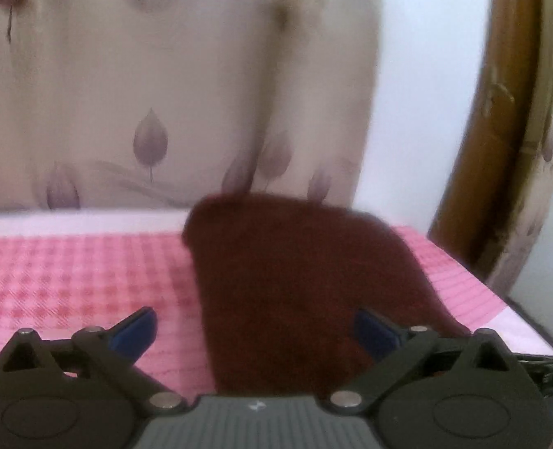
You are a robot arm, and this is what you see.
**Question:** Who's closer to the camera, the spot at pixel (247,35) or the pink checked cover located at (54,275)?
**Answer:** The pink checked cover located at (54,275).

